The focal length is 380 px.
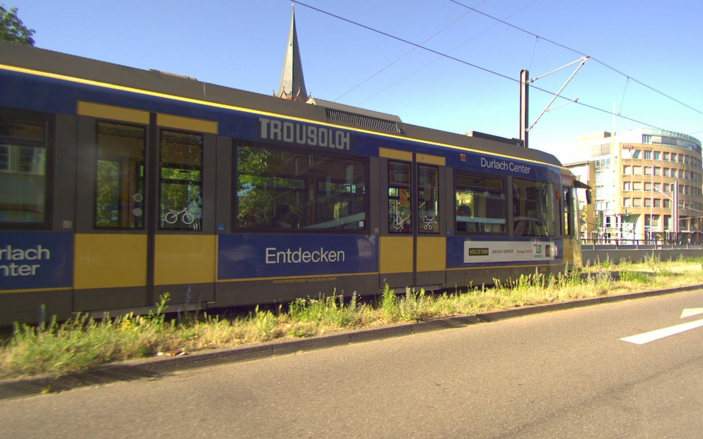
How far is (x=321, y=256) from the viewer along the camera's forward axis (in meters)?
5.93

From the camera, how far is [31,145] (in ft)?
14.0

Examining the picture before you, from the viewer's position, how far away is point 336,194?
19.9ft

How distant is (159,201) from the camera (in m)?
4.83

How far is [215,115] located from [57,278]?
2634mm

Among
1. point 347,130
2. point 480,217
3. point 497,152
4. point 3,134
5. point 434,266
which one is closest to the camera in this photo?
point 3,134

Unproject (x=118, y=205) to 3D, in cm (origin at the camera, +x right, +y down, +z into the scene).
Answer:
(-275, -16, 453)

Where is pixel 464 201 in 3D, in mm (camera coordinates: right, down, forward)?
(3278, -498, 10964)

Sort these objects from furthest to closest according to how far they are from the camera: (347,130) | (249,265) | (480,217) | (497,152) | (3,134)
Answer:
(480,217) > (497,152) > (347,130) > (249,265) > (3,134)

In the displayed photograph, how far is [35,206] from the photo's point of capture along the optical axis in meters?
4.21

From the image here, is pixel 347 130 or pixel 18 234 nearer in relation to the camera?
pixel 18 234

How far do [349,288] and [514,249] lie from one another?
4.23 meters

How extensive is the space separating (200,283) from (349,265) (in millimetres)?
2271

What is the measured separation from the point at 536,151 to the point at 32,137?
9.55 m

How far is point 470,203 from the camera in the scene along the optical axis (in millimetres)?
10829

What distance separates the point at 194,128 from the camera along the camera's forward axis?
5.16 metres

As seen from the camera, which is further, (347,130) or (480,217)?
(480,217)

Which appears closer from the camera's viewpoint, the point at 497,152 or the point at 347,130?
the point at 347,130

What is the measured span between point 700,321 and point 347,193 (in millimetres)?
6099

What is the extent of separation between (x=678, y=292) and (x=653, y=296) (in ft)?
4.27

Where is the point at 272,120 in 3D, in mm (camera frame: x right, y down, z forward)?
(-1169, -1403, 5674)

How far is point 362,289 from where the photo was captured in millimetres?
6275

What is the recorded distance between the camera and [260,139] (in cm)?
558
